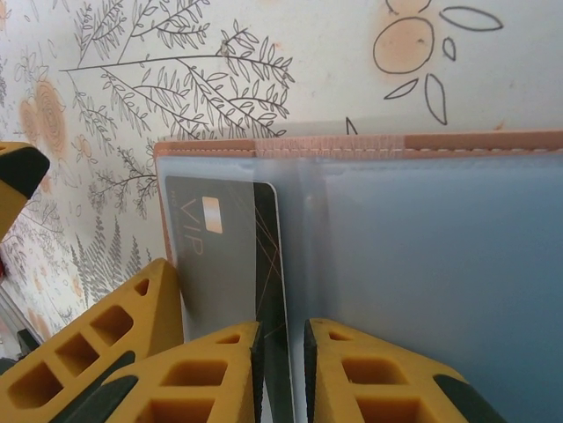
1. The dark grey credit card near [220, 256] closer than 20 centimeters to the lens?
Yes
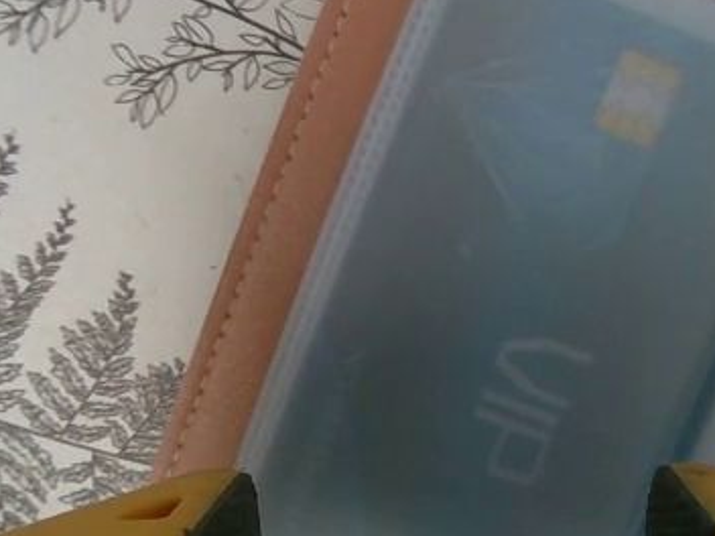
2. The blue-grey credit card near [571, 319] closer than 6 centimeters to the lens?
No
